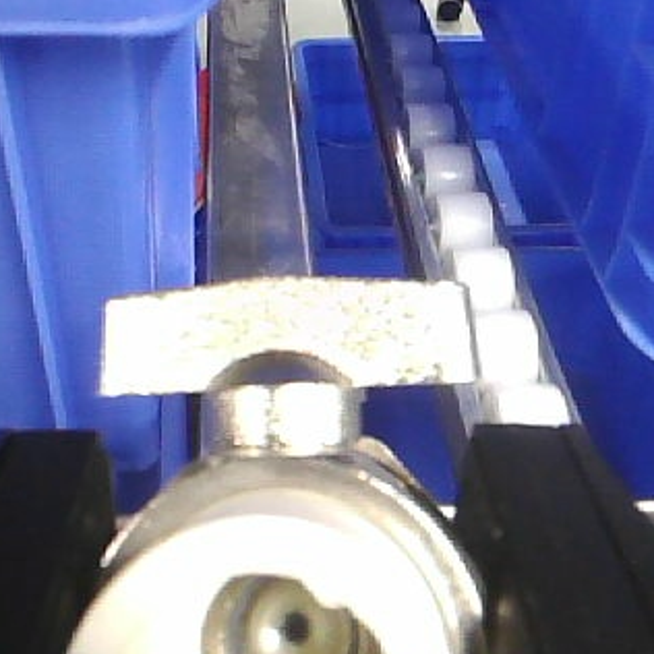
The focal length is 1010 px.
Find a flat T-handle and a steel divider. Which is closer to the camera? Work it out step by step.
Flat T-handle: pixel (288, 336), depth ~ 10.3 cm
Steel divider: pixel (253, 123), depth ~ 40.5 cm
Comparison: 10.3 < 40.5
Closer: flat T-handle
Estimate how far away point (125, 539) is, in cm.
9.4
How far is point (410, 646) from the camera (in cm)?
8.7
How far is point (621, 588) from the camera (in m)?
0.08
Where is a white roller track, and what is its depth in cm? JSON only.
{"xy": [458, 216], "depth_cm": 40.7}
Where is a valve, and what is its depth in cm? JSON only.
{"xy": [282, 599], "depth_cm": 9.3}
